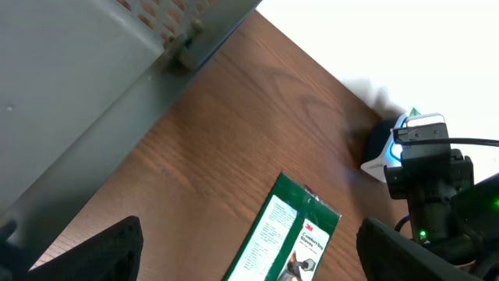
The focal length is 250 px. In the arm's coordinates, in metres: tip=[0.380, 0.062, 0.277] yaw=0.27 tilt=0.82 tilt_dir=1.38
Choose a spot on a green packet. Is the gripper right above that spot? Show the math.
Green packet: at (286, 240)
Where the gripper would land: (157, 213)
Offset right in the picture ≈ 0.197 m
Offset up in the picture ≈ -0.041 m
Picture right, in the arm's axes = (cos(yaw), sin(yaw)) = (cos(0.27), sin(0.27)) = (0.964, 0.267)
Picture up, in the arm's axes = (-sin(yaw), cos(yaw)) = (-0.267, 0.964)
Move = offset right · picture right + offset up · picture up = 0.197 · (0.964, 0.267) + (-0.041) · (-0.267, 0.964) = (0.201, 0.013) m
New position = tip + move = (0.380, 0.062) + (0.201, 0.013) = (0.581, 0.075) m
Distance to move = √(0.201² + 0.013²) = 0.201 m
Lined up (within 0.02 m)? 0.201 ≥ 0.02, so no
